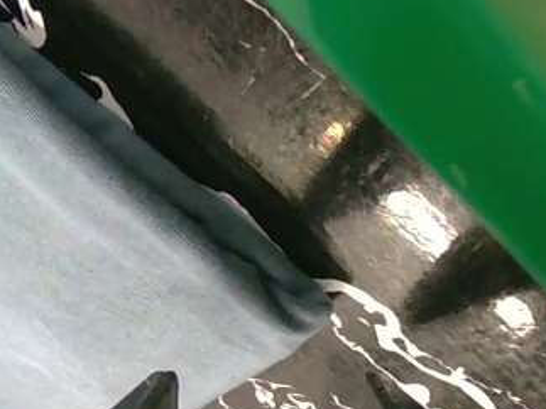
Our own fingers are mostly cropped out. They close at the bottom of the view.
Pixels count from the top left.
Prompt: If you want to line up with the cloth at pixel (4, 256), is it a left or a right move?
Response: Left.

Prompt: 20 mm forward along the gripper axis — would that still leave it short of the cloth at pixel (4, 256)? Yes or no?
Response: Yes.

